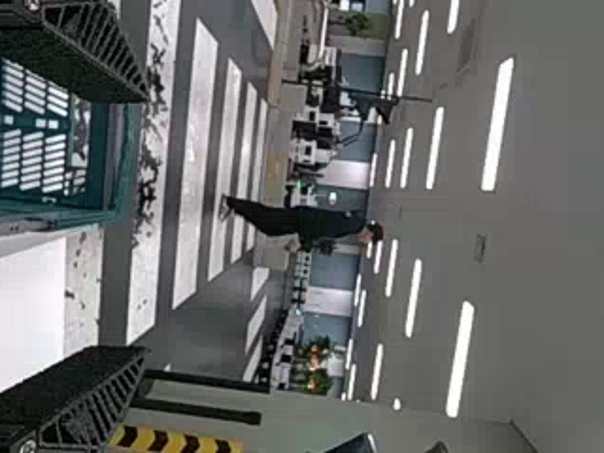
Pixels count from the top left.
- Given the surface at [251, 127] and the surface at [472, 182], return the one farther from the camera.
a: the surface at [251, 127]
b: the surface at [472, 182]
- a: the surface at [251, 127]
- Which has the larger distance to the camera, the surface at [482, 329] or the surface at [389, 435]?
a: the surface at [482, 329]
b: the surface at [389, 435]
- a: the surface at [482, 329]
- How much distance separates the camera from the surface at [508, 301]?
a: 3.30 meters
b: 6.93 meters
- a: 3.30 meters
